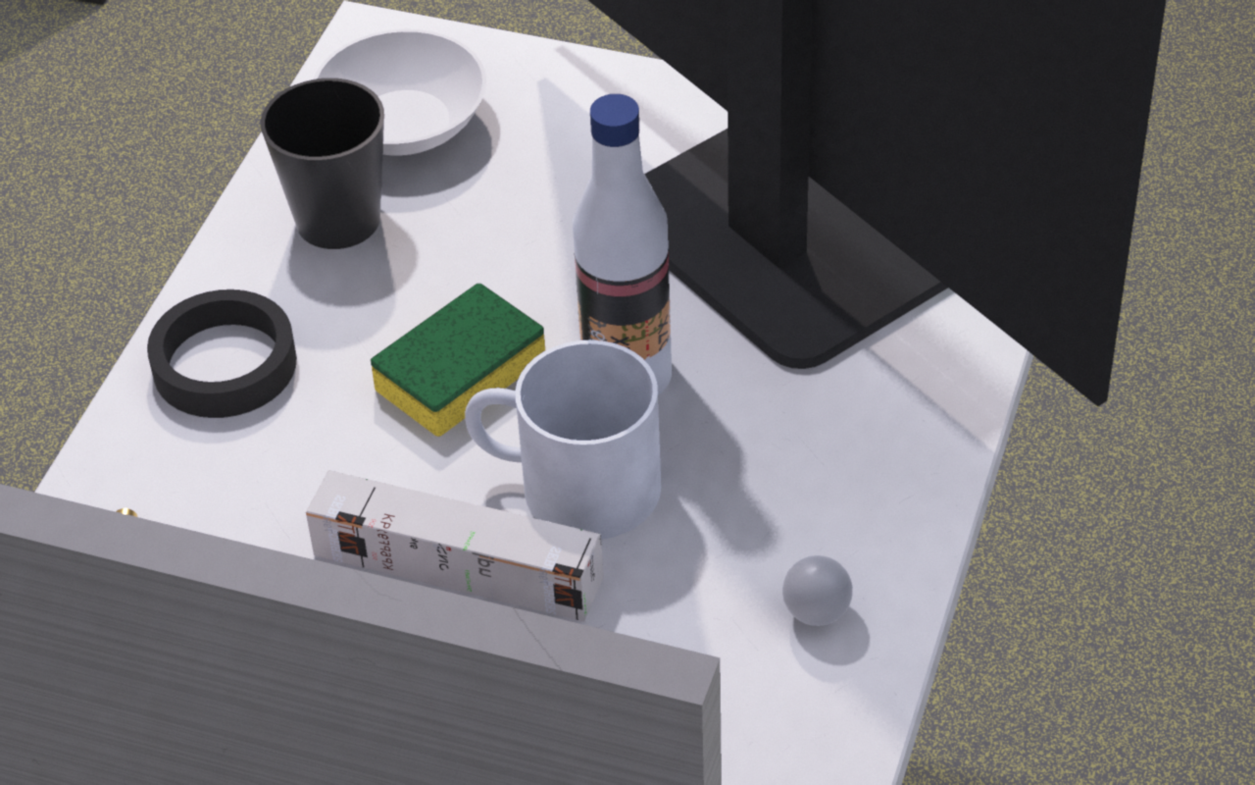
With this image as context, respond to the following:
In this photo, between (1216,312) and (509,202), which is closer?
(509,202)

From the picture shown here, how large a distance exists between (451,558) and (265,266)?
33.1 cm

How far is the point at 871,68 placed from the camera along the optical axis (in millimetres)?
1641

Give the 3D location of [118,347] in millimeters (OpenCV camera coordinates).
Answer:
(-527, -46, 2713)

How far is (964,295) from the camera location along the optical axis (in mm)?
1680

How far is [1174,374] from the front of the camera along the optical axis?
2.638 m

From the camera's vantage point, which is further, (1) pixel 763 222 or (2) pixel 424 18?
(2) pixel 424 18

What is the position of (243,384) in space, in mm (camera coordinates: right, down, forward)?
(-253, -5, 1729)

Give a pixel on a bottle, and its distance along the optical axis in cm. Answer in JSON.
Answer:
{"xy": [623, 243], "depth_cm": 163.3}

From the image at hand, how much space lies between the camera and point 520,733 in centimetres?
88.9

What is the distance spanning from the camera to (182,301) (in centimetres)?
178.3

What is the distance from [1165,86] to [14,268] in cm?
128.1

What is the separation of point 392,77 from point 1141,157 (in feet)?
2.230

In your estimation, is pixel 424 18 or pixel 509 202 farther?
pixel 424 18

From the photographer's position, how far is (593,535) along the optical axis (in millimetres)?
1605

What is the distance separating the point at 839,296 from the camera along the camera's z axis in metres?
1.785

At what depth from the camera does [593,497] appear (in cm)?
162.8

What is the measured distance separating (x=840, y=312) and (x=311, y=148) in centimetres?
39.5
